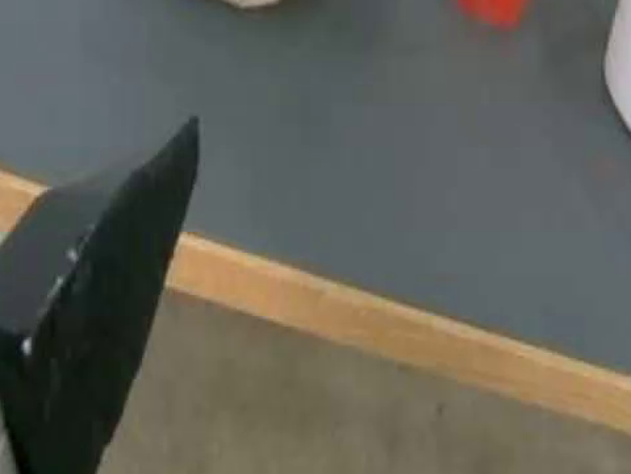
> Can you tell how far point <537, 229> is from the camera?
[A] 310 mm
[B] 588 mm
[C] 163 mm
A
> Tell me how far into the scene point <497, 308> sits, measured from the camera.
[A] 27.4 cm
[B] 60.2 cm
A
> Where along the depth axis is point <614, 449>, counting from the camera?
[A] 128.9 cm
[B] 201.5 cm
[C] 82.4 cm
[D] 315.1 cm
A
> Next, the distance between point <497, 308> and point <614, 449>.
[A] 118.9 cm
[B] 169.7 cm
A
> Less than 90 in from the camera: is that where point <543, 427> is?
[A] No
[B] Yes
B
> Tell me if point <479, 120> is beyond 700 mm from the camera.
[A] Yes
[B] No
B
